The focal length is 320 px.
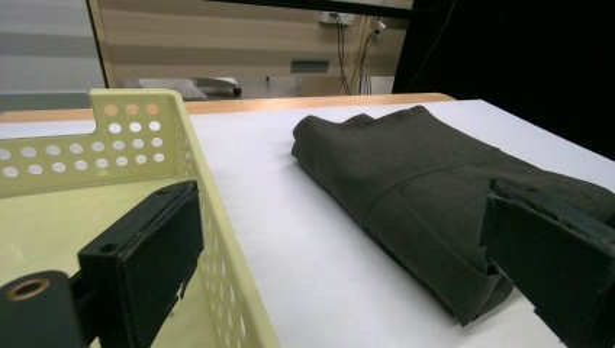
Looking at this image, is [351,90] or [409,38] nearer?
[409,38]

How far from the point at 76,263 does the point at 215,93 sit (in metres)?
2.01

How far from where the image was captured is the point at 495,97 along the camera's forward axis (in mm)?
1395

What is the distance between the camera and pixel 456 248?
0.20m

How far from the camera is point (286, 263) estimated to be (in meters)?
0.24

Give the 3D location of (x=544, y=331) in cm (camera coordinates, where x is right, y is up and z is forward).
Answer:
(16.3, -10.8, 21.5)

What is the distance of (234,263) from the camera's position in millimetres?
128

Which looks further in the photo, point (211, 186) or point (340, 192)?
point (340, 192)

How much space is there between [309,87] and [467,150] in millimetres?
2006

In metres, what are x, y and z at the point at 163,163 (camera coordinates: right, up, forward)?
(-0.134, 0.010, 0.291)

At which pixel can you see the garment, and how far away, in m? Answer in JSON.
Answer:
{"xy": [405, 167], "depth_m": 0.280}

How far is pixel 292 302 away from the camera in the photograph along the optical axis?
8.21 inches

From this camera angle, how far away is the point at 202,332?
18.2 cm

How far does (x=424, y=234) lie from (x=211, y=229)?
0.14m

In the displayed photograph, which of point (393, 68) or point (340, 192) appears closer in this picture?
point (340, 192)

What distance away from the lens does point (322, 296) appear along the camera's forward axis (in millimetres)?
215

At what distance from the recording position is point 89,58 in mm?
1158

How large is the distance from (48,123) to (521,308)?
1.599 ft

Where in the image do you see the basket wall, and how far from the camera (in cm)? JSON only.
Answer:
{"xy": [131, 93], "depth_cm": 25.4}
